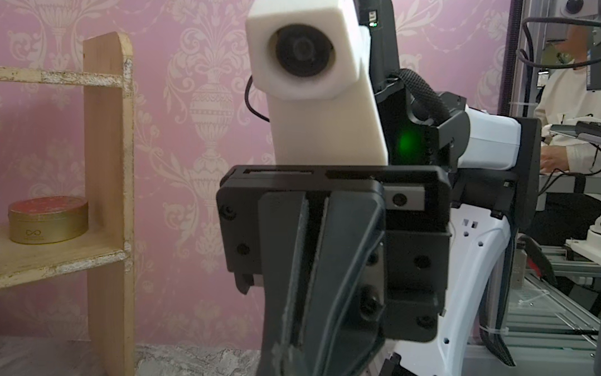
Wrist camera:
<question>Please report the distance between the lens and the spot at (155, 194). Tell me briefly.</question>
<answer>69.1 cm.</answer>
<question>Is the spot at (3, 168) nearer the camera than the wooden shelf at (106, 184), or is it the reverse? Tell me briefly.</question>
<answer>The wooden shelf at (106, 184) is the nearer one.</answer>
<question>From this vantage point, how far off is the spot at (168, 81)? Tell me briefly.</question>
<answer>The camera is 65.1 cm from the spot at (168, 81).</answer>
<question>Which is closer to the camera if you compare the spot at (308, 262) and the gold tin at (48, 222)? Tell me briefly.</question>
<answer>It's the spot at (308, 262).</answer>
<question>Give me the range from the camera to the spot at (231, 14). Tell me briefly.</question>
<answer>I'd estimate 63.4 cm.</answer>
